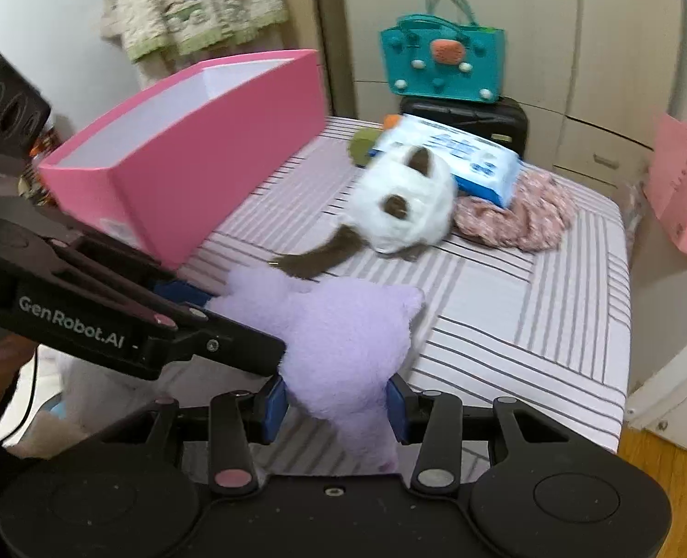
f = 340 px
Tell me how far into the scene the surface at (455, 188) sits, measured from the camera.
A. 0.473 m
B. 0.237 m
B.
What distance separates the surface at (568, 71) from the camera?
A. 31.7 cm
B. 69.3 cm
B.
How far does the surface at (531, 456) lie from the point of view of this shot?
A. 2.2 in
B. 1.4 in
A.
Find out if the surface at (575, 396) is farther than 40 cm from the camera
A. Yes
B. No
B.
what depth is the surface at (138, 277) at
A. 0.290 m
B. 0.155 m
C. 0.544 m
B.
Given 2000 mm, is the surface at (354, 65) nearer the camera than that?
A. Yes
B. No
A.
